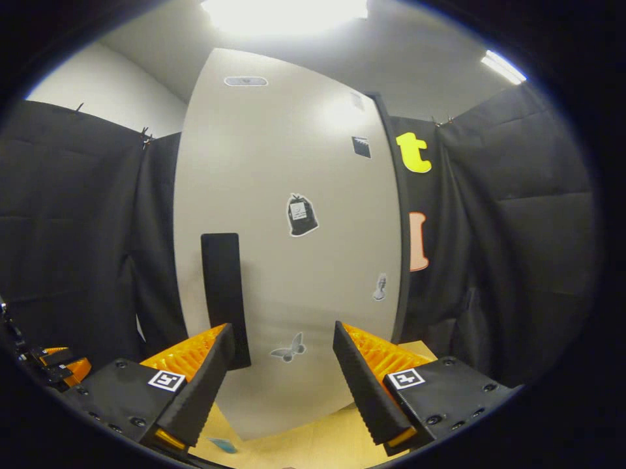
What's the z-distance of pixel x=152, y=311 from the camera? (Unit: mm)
Along the camera's viewing axis, pixel x=152, y=311 is 719 mm out.
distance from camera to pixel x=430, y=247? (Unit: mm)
The depth of pixel x=430, y=247 is 888 mm.
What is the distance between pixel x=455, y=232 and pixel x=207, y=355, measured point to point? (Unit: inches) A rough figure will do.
Taking depth into account, pixel x=455, y=232 and pixel x=207, y=355 are 43 in apart.
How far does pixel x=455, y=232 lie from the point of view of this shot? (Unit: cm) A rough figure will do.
The estimated depth of pixel x=455, y=232 from the camera is 85 cm.
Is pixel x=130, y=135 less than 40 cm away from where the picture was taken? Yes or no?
No
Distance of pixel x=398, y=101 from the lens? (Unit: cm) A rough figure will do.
From the lens, pixel x=398, y=101 is about 102 cm away.
